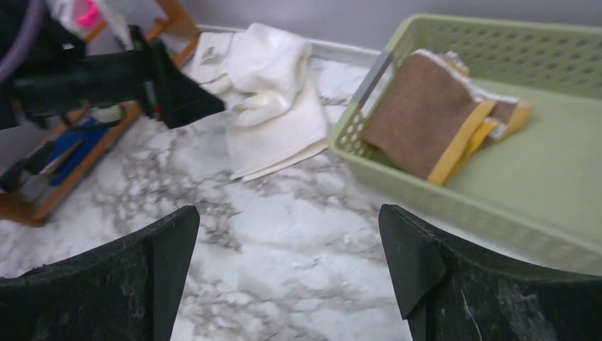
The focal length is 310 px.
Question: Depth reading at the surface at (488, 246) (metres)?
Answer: 0.304m.

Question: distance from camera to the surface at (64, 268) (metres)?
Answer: 0.075m.

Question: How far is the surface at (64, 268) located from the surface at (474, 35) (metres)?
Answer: 0.411m.

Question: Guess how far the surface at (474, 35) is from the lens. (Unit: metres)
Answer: 0.346m.

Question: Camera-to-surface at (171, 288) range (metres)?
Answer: 0.116m.

